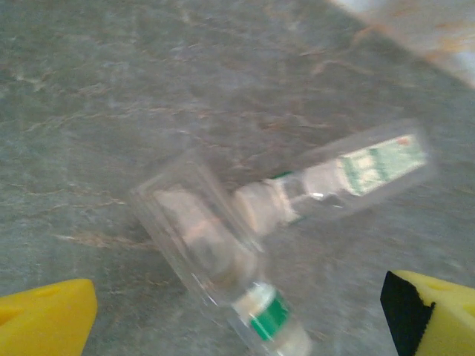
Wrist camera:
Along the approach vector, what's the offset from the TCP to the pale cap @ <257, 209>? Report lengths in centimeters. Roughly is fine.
11

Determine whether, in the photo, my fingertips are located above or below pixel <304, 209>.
Below

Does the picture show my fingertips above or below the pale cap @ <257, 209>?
Below

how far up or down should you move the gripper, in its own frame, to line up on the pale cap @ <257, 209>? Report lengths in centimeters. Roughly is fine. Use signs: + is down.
4

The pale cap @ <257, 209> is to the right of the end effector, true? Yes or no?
Yes

